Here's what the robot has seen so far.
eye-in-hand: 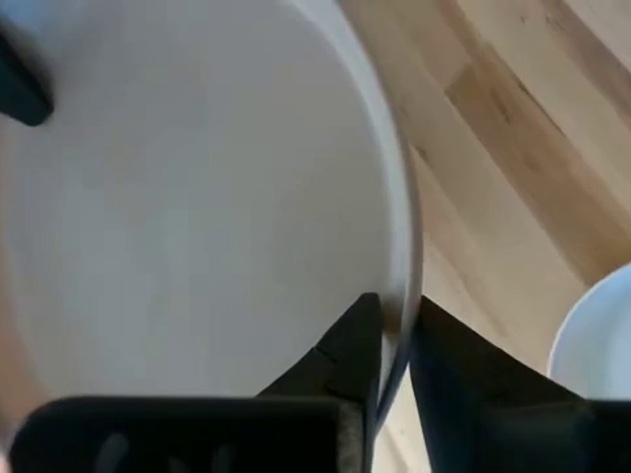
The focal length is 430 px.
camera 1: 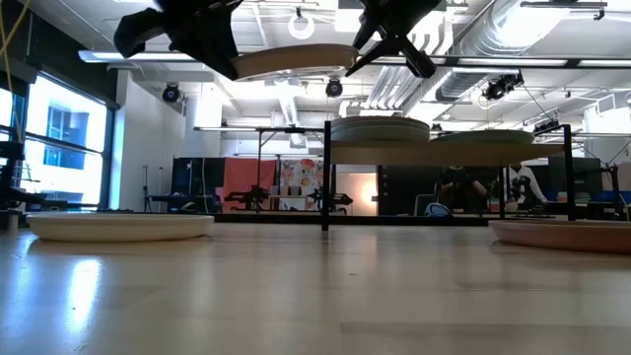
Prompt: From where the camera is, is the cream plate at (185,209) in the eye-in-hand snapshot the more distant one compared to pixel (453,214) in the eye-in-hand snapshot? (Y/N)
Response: N

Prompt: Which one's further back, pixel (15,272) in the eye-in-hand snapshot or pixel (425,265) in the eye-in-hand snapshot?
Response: Pixel (425,265) in the eye-in-hand snapshot

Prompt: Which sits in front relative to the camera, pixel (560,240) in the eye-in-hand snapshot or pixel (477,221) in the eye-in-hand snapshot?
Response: Pixel (560,240) in the eye-in-hand snapshot

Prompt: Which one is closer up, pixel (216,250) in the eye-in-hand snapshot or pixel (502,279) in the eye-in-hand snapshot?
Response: Pixel (216,250) in the eye-in-hand snapshot

